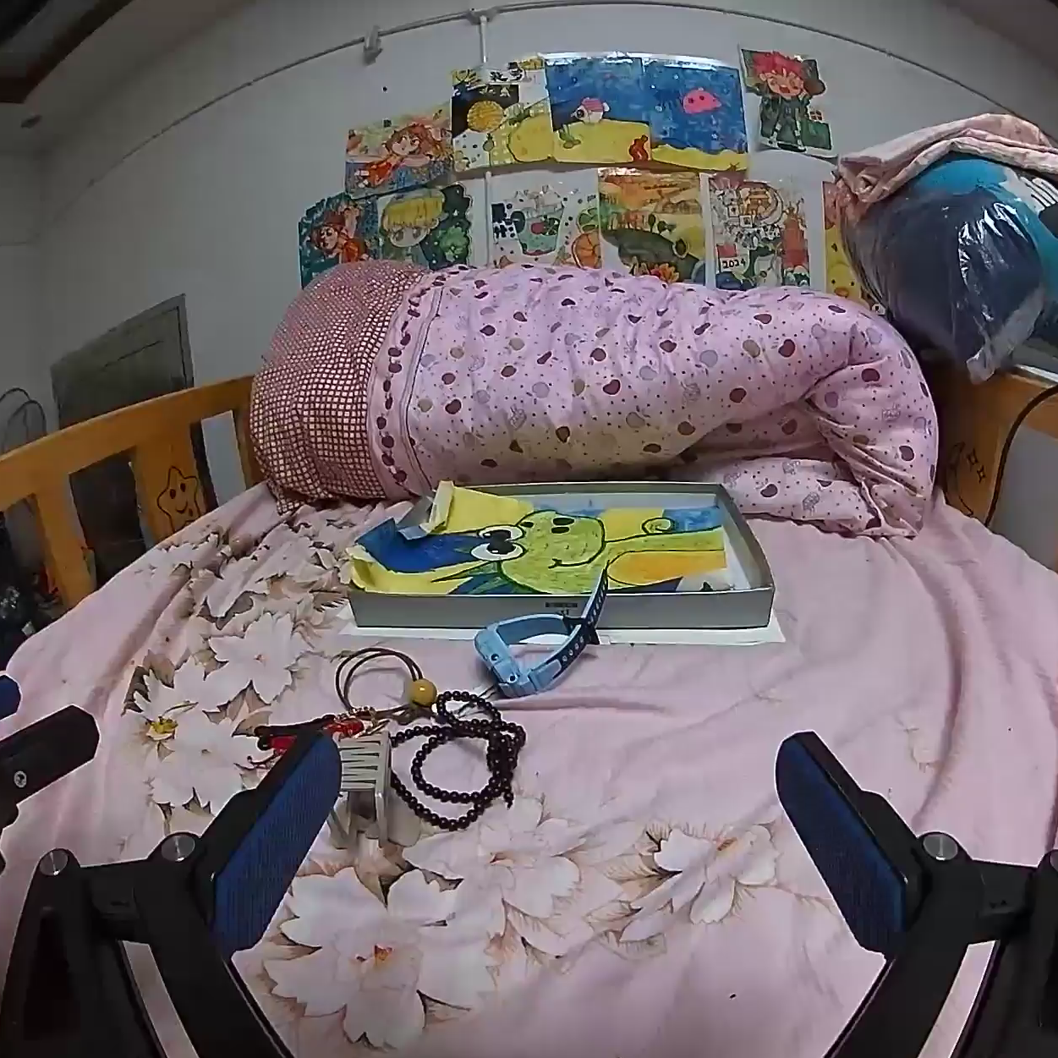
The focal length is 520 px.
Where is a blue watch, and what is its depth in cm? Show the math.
Location: (518, 679)
Endpoints: (491, 669), (598, 619)
Size in the image = sqrt((598 - 491)^2 + (669 - 619)^2) = 118 px
Real size: about 7.7 cm
Distance from the camera = focal length * real size / size in the image = 520 * 7.7 / 118 = 33.9 cm
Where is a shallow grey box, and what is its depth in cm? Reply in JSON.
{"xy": [743, 606], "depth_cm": 37.6}
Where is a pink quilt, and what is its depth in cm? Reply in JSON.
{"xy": [640, 928], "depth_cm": 18.3}
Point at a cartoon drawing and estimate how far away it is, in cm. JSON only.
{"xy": [400, 152], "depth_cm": 94.9}
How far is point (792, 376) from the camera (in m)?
0.480
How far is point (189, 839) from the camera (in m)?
0.062
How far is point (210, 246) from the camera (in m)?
1.059
